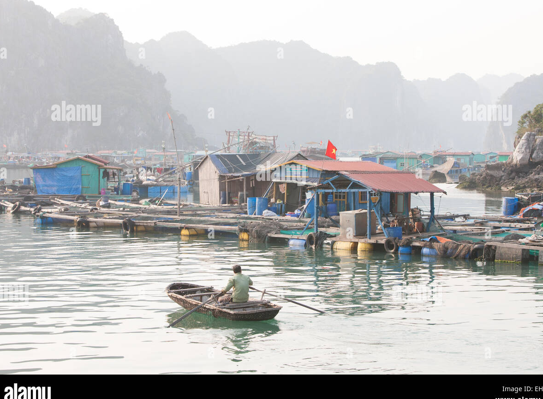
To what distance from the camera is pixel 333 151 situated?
29.3 meters

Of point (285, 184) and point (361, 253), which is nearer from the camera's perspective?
point (361, 253)

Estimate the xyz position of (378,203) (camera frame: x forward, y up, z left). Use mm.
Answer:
(25591, -172, -5016)

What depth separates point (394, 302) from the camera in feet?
53.5

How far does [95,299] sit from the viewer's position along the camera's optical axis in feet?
54.8

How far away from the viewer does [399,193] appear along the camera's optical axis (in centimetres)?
2896

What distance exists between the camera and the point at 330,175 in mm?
30407

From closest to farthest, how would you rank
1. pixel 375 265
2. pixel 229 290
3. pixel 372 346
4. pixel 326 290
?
pixel 372 346, pixel 229 290, pixel 326 290, pixel 375 265

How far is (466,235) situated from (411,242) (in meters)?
4.13

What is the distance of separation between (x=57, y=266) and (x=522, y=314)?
1733 centimetres

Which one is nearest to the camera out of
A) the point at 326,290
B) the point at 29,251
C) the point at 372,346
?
the point at 372,346

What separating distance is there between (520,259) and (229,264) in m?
11.8

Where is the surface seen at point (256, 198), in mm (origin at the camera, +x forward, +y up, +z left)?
(34679, 60, 957)

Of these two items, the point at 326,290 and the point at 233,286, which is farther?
the point at 326,290

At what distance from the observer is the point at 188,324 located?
1407 cm

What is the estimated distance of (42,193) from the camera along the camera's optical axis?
5087cm

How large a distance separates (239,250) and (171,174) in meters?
44.0

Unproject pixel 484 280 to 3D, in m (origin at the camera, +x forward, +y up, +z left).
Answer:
(19.54, -2.90, -7.61)

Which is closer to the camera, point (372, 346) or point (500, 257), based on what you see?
point (372, 346)

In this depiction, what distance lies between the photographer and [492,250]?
897 inches

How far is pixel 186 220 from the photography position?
33072 mm

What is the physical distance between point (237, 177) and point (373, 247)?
1762 centimetres

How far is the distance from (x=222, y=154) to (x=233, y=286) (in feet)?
95.6
